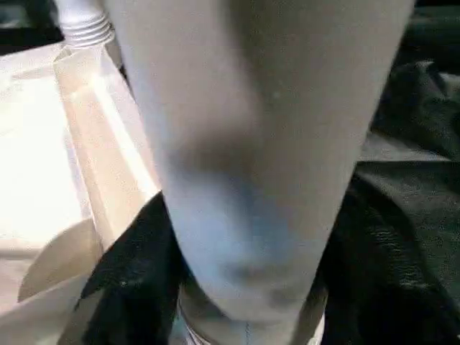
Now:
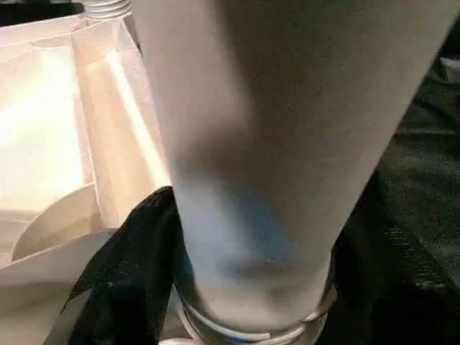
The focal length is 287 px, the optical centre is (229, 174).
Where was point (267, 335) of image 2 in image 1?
out of view
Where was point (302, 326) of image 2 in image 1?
out of view
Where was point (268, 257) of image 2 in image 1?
moved
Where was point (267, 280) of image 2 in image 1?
moved
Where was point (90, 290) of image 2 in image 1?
on the gripper
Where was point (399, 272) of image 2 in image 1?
on the gripper
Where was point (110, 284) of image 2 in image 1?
on the gripper
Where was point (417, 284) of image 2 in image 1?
on the gripper
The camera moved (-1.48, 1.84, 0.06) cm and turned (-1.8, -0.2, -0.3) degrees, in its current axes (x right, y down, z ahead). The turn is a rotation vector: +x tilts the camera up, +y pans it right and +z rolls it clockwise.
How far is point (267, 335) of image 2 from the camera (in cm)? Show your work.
Same point in image 1: out of view, so can't triangulate
Depth ≈ 8.2 cm
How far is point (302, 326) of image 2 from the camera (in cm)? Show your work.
Same point in image 1: out of view, so can't triangulate
Depth ≈ 8.3 cm
